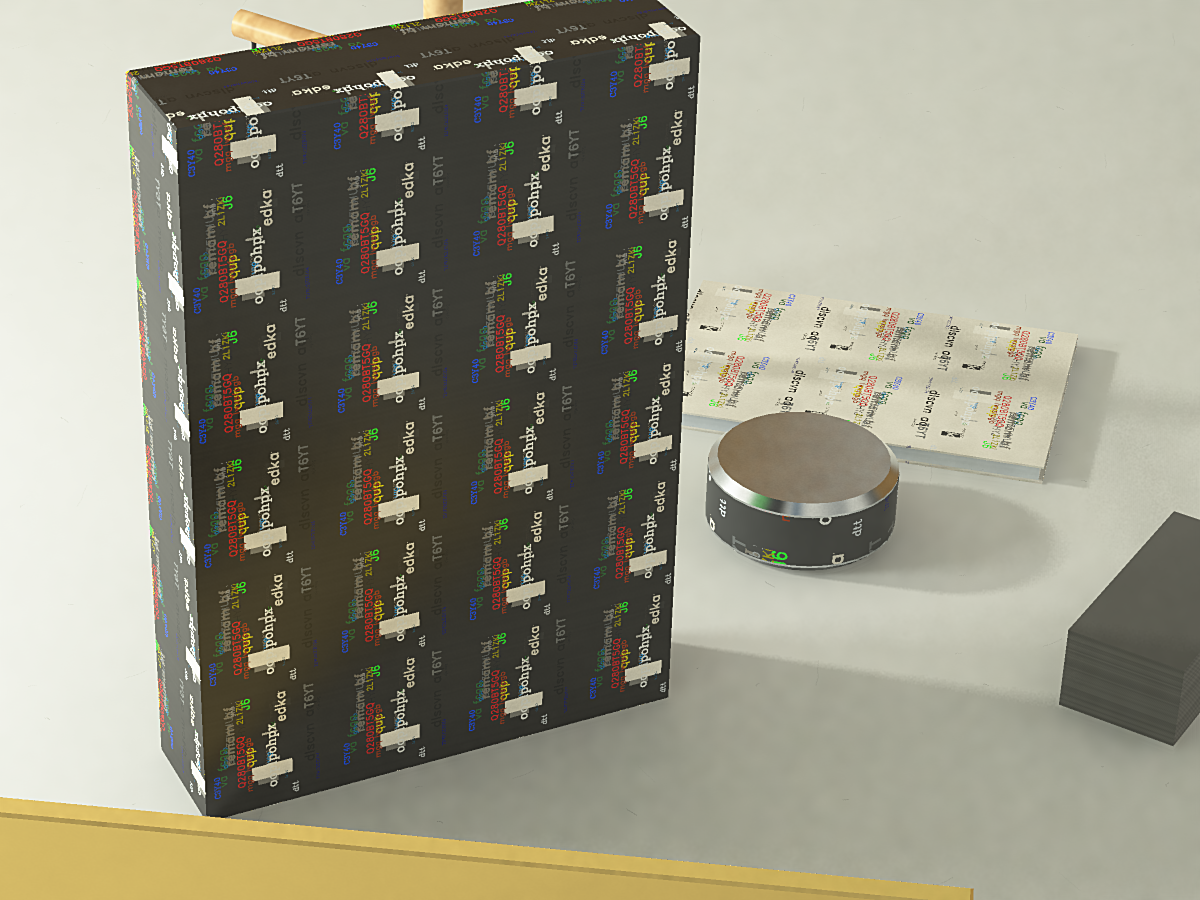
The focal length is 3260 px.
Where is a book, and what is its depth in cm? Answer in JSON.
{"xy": [879, 376], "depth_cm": 155.9}
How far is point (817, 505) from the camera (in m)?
1.414
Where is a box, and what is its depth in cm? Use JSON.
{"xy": [411, 386], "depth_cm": 121.0}
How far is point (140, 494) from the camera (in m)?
1.469
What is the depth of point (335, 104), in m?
1.136
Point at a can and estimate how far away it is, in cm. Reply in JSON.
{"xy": [801, 490], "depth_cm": 142.3}
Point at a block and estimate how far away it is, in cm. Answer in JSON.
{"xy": [1142, 640], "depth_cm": 132.8}
